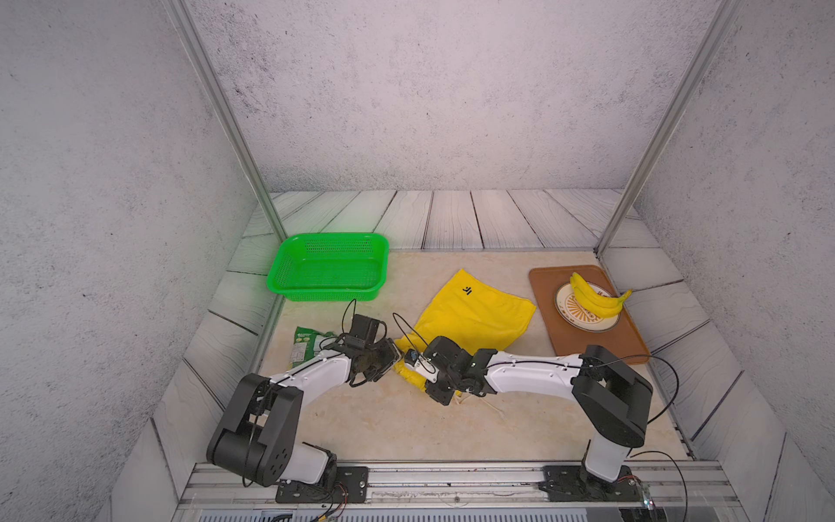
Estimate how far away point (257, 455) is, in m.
0.430
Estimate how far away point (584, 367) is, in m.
0.499
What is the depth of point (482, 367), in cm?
62.6
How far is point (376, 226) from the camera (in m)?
1.185
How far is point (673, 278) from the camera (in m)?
0.903
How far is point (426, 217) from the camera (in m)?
1.159
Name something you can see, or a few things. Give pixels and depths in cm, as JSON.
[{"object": "green plastic basket", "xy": [304, 267], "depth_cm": 118.0}, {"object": "yellow banana bunch", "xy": [610, 307], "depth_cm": 100.6}, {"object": "aluminium front rail", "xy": [662, 486], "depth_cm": 75.4}, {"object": "white patterned plate", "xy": [568, 306], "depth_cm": 105.8}]
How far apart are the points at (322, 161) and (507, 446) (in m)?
0.944
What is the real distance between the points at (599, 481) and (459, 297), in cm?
58.7
